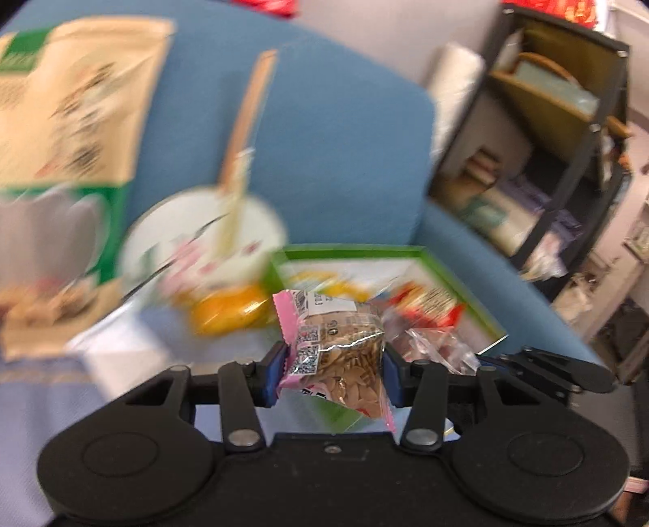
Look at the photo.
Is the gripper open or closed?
The gripper is partly open, with its jaws around a small packet.
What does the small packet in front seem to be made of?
Clear and pink plastic
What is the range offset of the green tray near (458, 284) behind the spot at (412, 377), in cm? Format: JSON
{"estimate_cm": 34.9}
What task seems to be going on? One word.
Grasping
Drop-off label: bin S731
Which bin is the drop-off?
Bin S731
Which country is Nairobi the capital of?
Kenya
